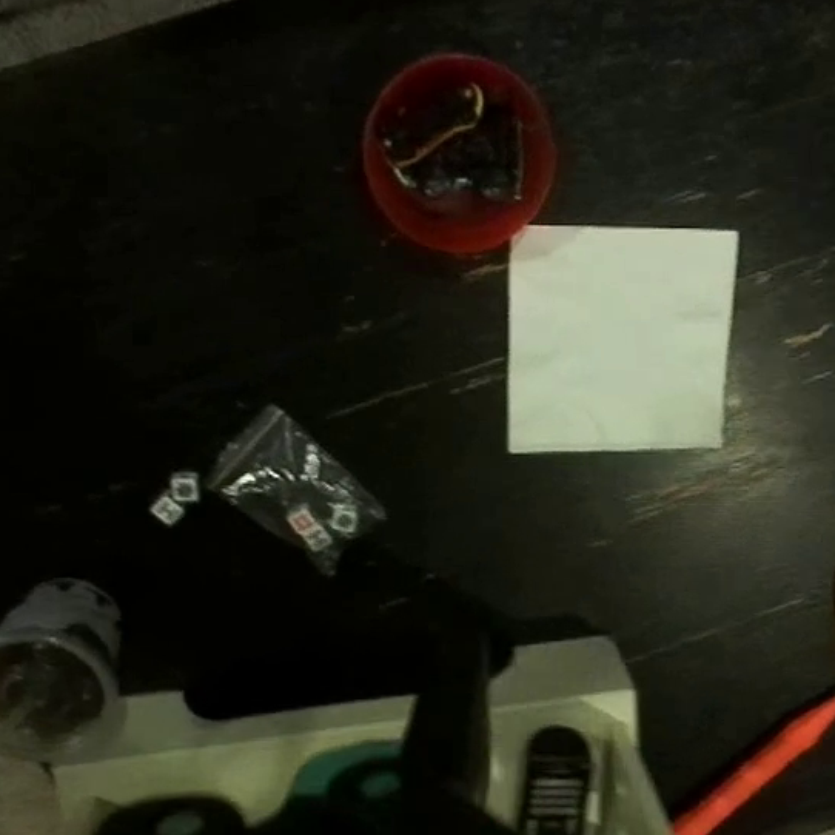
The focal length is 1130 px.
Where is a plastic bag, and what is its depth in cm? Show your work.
Location: (278, 478)
Edge pixels: (234, 439), (348, 543)
Size in the image = √((348 − 234)² + (543 − 439)²) = 154 px
True size ≈ 11.0 cm
Depth = focal length × true size ÷ size in the image = 1130 × 11.0 ÷ 154 = 80.7 cm
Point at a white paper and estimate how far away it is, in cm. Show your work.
Location: (620, 293)
Edge pixels: (623, 228), (623, 449)
Size in the image = 449 − 228 = 221 px
True size ≈ 16.3 cm
Depth = focal length × true size ÷ size in the image = 1130 × 16.3 ÷ 221 = 83.3 cm
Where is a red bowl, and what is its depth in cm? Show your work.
Location: (470, 231)
Edge pixels: (389, 84), (527, 222)
Size in the image = √((527 − 389)² + (222 − 84)²) = 195 px
True size ≈ 11.9 cm
Depth = focal length × true size ÷ size in the image = 1130 × 11.9 ÷ 195 = 69.0 cm
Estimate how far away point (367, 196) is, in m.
0.760
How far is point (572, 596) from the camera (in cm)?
90.7
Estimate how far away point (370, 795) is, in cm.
11.3
